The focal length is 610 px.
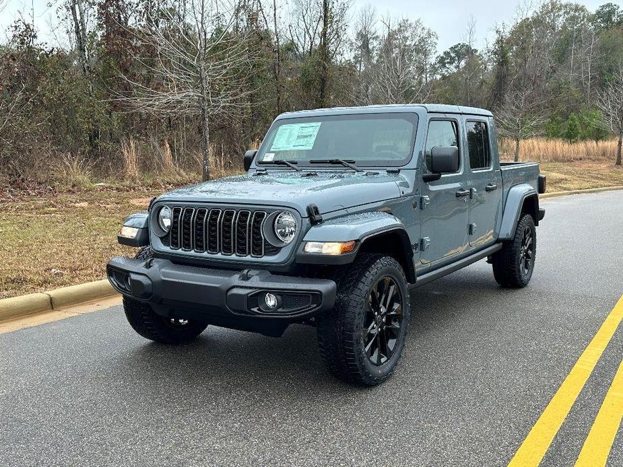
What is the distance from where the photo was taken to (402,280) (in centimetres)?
416

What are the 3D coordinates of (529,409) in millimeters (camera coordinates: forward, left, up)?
(3596, -1291, -1042)

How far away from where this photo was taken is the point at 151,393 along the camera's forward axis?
12.7 ft

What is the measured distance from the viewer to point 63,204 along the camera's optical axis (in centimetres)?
1218

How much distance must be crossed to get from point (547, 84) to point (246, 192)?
5477cm

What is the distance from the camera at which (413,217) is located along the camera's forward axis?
4609 mm

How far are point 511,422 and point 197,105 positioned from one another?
1527cm

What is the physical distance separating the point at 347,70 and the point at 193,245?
2412cm

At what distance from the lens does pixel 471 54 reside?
6462cm

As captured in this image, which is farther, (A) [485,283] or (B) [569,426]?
(A) [485,283]

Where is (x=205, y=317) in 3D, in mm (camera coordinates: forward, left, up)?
(3834, 671, -529)

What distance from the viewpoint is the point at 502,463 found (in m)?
2.99

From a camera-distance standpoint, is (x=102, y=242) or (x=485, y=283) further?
(x=102, y=242)

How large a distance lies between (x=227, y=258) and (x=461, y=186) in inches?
96.2

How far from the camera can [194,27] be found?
18203 mm

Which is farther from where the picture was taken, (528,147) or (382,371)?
(528,147)

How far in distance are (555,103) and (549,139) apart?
1978cm

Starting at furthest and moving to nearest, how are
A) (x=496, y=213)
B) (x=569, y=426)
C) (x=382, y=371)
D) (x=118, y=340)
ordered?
(x=496, y=213) → (x=118, y=340) → (x=382, y=371) → (x=569, y=426)

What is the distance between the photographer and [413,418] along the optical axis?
3.49 metres

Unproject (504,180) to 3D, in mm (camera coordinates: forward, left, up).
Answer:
(6316, -2002, 550)

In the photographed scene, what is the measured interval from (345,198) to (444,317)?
2.14 meters

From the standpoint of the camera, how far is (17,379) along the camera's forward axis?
414 cm

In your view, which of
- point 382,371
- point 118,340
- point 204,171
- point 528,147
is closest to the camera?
point 382,371
